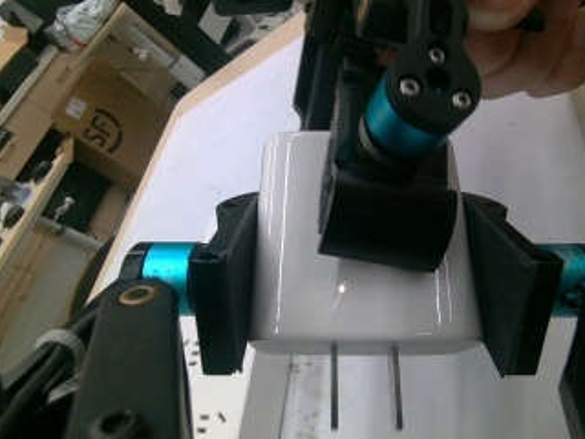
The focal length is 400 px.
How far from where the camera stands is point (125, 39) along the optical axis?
99.64 inches

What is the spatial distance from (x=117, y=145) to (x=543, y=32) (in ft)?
8.649

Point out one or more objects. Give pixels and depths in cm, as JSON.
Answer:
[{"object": "white charger", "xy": [355, 266], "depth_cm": 7.7}]

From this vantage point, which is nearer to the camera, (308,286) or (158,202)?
(308,286)

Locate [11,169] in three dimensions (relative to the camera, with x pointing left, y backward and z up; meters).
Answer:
(1.512, -2.250, 0.272)

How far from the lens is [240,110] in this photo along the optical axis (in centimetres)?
48.2

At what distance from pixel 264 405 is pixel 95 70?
2.696 m

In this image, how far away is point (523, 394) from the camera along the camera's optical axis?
0.148 meters

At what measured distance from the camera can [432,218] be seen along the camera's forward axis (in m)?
0.072

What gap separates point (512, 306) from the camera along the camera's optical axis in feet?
0.220

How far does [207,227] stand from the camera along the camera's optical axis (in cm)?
39.0

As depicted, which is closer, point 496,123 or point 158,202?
point 496,123

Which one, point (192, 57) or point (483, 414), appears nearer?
point (483, 414)

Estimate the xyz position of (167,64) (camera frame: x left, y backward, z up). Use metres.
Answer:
(0.716, -2.335, 0.889)

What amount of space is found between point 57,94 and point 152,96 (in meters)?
0.549

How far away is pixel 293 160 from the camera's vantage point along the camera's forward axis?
88mm

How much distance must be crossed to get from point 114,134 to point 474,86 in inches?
105.06

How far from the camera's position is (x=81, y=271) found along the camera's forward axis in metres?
1.862
